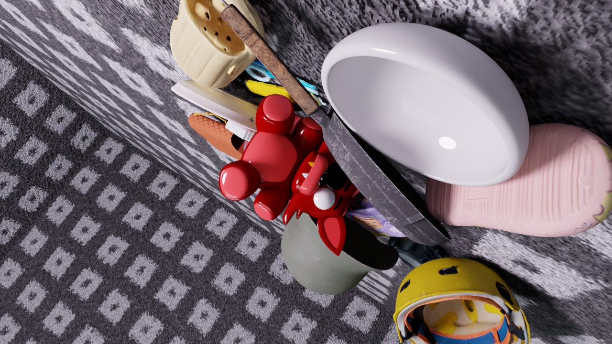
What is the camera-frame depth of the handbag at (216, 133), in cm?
92.9
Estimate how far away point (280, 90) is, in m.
0.61
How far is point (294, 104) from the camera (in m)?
0.66
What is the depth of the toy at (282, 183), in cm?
60.7
